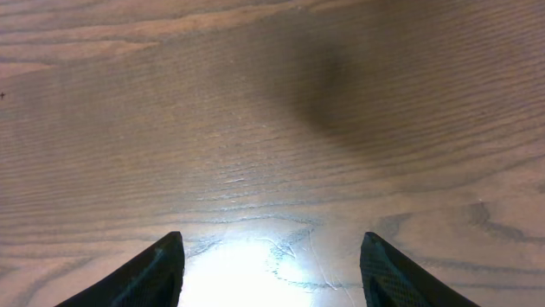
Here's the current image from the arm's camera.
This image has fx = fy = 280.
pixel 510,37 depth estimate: 224 mm
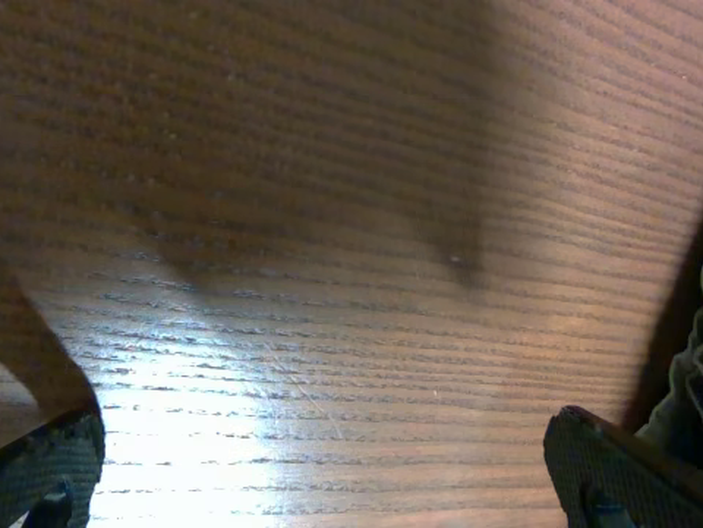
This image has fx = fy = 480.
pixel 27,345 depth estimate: 84 mm
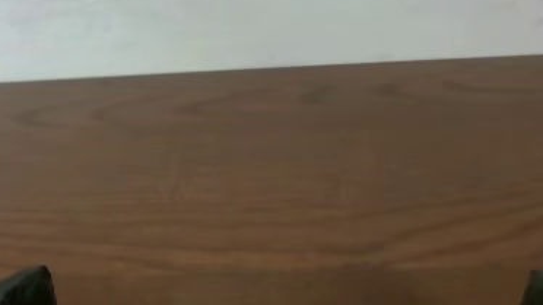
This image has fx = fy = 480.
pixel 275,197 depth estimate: 395 mm
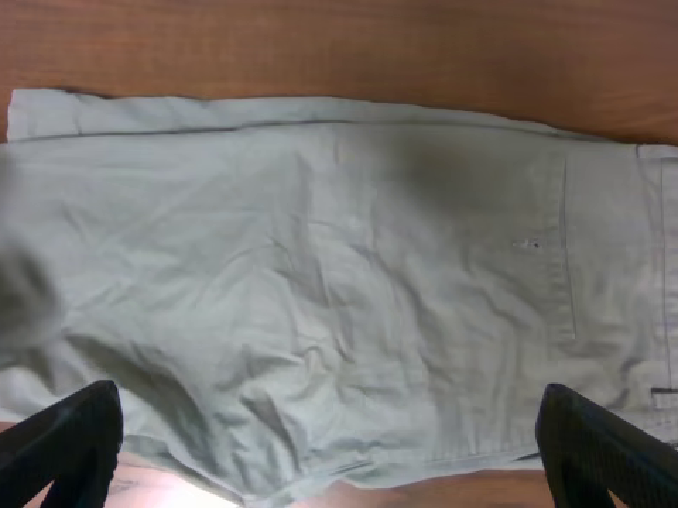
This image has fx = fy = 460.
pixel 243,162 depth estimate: 359 mm
